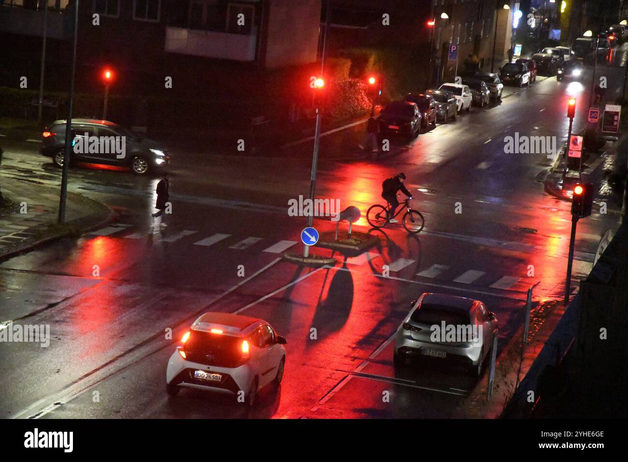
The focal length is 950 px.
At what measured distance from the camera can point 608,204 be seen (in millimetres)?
36844

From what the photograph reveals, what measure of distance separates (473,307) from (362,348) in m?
2.22

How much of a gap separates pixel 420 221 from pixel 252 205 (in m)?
5.43

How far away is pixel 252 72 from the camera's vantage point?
49688 millimetres

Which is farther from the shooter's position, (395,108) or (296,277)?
(395,108)

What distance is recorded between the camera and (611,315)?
1402 cm

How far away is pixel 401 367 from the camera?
17.1 meters

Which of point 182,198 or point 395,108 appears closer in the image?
point 182,198

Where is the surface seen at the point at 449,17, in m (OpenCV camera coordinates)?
(10.20, -16.12, 72.12)

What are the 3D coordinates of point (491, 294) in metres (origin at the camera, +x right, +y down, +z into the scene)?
(4.27, 1.53, 23.00)

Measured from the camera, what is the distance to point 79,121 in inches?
1403

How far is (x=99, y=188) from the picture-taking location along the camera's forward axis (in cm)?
3212

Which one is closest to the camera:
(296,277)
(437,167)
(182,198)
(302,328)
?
(302,328)

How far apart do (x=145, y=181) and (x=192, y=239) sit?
8837 mm

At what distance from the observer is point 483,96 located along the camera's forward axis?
199ft

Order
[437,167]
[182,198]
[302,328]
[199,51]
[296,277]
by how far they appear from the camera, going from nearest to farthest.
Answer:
[302,328] → [296,277] → [182,198] → [437,167] → [199,51]

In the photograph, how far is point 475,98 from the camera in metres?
60.4

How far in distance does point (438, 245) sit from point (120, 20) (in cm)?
2885

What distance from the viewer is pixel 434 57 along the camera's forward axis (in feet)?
219

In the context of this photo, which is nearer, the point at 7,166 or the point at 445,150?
the point at 7,166

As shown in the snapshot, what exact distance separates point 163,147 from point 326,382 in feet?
70.1

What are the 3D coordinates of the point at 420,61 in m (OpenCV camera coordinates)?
(7.25, -11.56, 65.00)

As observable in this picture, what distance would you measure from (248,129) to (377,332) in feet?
92.5
